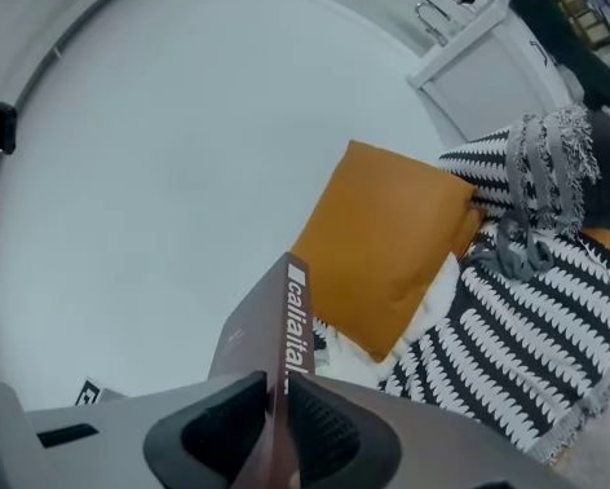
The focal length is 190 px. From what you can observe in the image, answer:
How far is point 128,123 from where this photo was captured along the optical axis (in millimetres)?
561

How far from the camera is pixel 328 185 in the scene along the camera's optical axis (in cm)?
62.0

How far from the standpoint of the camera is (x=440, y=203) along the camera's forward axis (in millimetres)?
452

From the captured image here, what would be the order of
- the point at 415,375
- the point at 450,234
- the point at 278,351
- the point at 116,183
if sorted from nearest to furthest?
1. the point at 278,351
2. the point at 415,375
3. the point at 450,234
4. the point at 116,183

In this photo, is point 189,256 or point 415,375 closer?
point 415,375

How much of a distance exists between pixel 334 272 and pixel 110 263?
860 millimetres

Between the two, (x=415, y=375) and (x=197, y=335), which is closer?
(x=415, y=375)

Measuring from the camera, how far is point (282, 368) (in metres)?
0.102

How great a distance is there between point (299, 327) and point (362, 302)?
0.378 meters

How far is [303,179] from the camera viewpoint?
27.21 inches

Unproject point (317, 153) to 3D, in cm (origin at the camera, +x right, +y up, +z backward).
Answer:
(4.9, 33.2, -69.9)

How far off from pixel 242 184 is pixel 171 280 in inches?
17.39

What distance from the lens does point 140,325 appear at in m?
0.589

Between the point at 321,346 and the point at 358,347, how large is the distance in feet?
0.494

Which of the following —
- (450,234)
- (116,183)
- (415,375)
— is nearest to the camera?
(415,375)

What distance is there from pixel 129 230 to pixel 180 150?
36.2 centimetres

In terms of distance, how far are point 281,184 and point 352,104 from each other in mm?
455

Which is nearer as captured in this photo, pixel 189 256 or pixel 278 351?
pixel 278 351

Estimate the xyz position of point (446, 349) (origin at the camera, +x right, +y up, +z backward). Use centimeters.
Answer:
(33.0, -22.3, -36.0)

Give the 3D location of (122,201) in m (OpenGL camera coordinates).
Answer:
(-0.697, 0.199, -0.569)

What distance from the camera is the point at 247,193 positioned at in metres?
0.659

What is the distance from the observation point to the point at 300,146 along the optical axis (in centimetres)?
68.8

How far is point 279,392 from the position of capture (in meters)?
0.092
